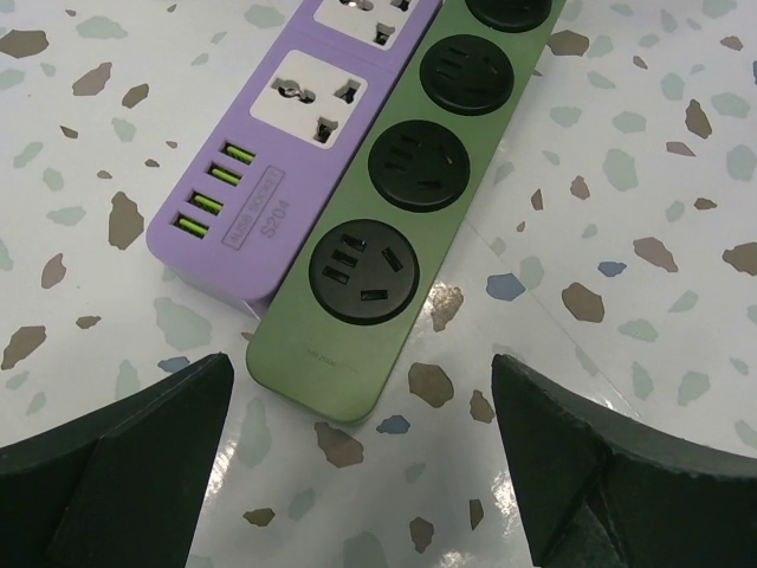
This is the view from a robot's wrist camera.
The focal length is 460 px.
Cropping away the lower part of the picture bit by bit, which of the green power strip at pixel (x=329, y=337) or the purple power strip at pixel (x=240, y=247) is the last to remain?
The purple power strip
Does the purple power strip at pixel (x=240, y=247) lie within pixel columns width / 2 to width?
No
